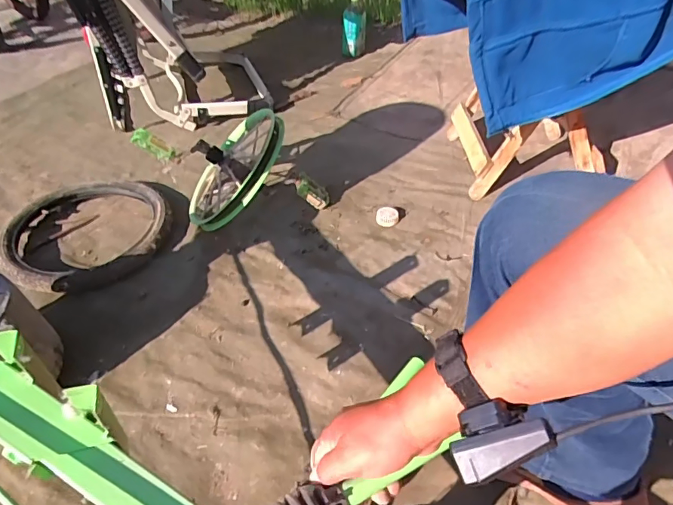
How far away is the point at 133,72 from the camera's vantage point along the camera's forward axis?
1.260m

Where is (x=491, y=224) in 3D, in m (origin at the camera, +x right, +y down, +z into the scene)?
(0.136, -0.024, 0.413)

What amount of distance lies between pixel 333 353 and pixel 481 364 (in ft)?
1.681

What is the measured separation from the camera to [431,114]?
146.2 cm

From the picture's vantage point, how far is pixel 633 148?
1244 millimetres

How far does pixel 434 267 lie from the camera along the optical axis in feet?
3.243

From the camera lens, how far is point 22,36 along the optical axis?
2.039m

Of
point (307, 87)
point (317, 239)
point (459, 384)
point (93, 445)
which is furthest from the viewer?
point (307, 87)

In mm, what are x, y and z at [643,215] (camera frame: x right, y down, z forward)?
(173, -21, 266)

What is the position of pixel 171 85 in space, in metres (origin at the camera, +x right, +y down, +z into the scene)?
(-0.583, -0.591, 1.651)

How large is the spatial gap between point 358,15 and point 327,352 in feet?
4.621

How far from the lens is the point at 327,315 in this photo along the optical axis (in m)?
0.886

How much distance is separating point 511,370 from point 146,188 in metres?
1.052

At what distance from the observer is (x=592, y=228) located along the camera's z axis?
0.973 ft

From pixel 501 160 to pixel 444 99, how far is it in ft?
1.928

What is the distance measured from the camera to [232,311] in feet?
2.965

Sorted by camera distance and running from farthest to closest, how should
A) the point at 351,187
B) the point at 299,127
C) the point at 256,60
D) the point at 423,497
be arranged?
the point at 256,60
the point at 299,127
the point at 351,187
the point at 423,497

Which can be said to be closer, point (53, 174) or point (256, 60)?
point (53, 174)

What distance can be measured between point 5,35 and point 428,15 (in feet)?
6.046

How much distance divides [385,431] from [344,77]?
1.441 m

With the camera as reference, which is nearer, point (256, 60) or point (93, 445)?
point (93, 445)

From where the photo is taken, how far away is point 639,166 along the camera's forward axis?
3.976 ft
